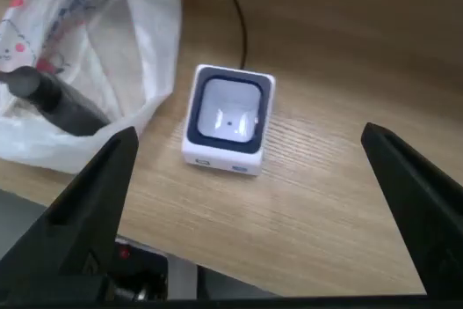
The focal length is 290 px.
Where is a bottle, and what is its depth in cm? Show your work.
Location: (51, 101)
Edges: (40, 112), (63, 82)
Apparent size = sqrt((63 - 40)**2 + (112 - 82)**2) = 38 px
Actual size ~ 3.7 cm
Depth = focal length * actual size / apparent size = 290 * 3.7 / 38 = 28.2 cm
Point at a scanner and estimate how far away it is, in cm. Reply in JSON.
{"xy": [228, 120], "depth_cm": 31.8}
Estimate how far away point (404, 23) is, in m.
0.408
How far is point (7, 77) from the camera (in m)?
0.256
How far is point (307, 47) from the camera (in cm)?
40.3
